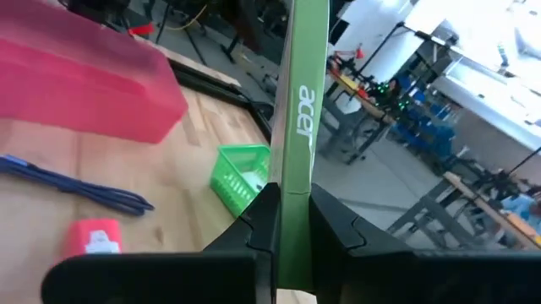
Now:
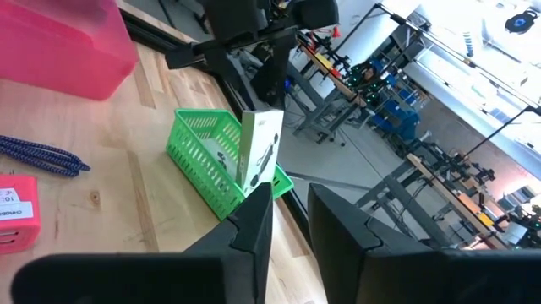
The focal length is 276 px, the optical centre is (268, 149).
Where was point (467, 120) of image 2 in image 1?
[510, 132]
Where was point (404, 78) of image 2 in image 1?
[434, 92]
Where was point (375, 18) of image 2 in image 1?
[399, 36]
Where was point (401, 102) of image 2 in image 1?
[432, 118]
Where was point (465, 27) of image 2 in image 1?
[496, 38]
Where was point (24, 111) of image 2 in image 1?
[99, 159]
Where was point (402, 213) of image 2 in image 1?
[444, 235]
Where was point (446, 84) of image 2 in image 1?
[481, 96]
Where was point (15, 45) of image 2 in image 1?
[94, 104]
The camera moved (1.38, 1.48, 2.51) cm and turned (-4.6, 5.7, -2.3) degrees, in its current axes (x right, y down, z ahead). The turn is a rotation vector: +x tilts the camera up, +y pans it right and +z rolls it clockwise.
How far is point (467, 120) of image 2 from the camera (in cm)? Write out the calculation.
Same point in image 1: (510, 132)
Lens distortion: small
With the camera's turn undone = (510, 132) rotated by (4.6, -5.7, 2.3) degrees = (467, 120)
Disparity in x = 467 − 467 = 0 px, too small to triangulate
Depth ≈ 403.8 cm
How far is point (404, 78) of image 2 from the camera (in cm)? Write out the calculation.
Same point in image 1: (434, 92)
Lens distortion: small
With the camera's turn undone = (434, 92) rotated by (4.6, -5.7, 2.3) degrees = (404, 78)
Disparity in x = 404 − 404 = 0 px, too small to triangulate
Depth ≈ 448.9 cm
